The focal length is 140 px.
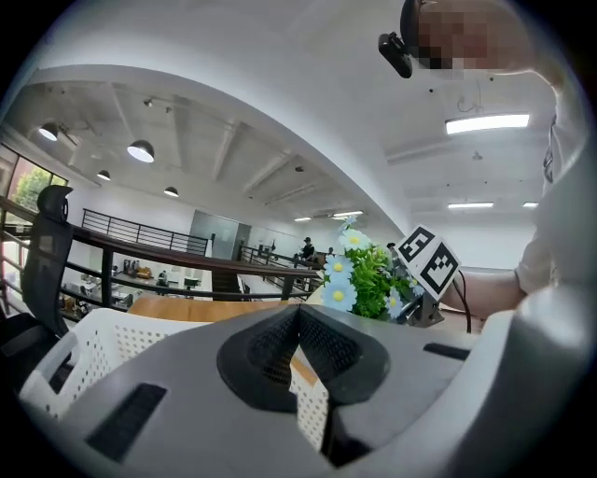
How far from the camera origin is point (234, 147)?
11.153 ft

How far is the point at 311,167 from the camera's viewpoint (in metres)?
3.689

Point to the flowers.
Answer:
[365, 277]

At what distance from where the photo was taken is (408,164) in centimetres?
246.5

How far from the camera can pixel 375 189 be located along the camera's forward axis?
2134 mm

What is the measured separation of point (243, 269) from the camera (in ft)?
2.976

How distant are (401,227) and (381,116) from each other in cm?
265.7

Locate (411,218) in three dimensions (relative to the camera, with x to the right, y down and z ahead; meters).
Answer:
(4.160, -0.629, 4.283)

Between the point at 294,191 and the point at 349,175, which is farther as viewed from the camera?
the point at 294,191

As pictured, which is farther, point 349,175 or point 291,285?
point 349,175

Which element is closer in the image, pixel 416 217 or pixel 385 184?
pixel 385 184

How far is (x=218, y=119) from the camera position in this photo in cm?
243.7

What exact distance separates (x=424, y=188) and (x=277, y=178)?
4.538m

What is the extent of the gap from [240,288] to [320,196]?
4.938 metres

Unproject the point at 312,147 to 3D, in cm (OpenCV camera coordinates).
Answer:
(14.0, -86.0, 122.1)

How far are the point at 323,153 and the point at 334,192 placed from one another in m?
3.758

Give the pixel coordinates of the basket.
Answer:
(98, 335)

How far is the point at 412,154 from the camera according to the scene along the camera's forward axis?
215.4cm

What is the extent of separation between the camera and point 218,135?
117.73 inches
